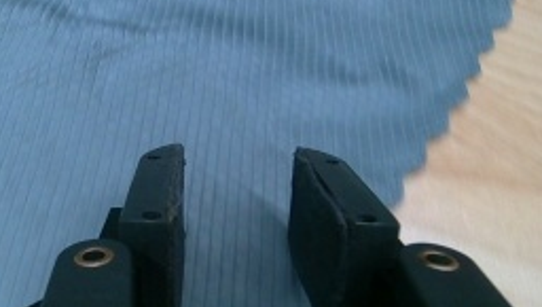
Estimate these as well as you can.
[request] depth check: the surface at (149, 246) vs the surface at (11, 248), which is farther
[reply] the surface at (11, 248)
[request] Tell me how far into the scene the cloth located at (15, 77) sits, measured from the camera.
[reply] 0.121 meters
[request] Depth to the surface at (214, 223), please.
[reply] 0.112 meters
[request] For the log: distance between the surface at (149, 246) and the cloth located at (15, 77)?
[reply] 0.081 meters
